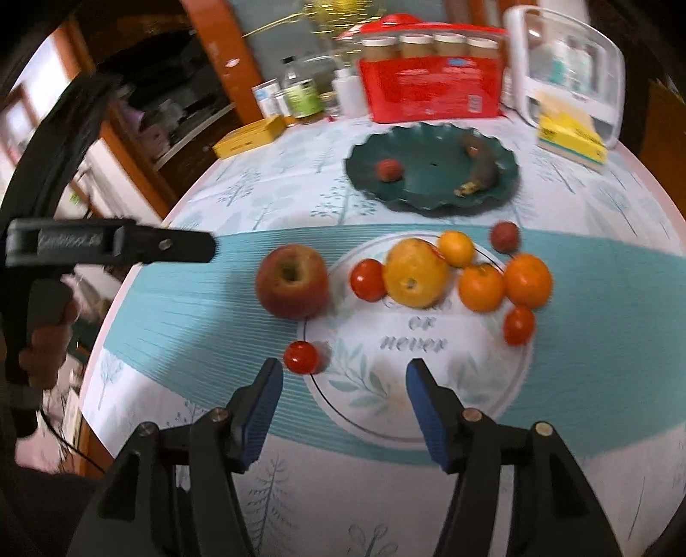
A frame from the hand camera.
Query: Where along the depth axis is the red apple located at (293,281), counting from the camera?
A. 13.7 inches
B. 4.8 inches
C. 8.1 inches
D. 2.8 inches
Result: C.
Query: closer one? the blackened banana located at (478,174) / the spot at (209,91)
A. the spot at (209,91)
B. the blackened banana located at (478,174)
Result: B.
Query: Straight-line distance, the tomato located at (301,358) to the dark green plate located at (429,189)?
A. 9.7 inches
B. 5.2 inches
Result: A.
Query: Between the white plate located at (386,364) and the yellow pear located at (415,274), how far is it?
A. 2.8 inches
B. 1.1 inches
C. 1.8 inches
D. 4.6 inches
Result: A.
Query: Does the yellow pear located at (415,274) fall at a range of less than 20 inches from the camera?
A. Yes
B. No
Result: A.
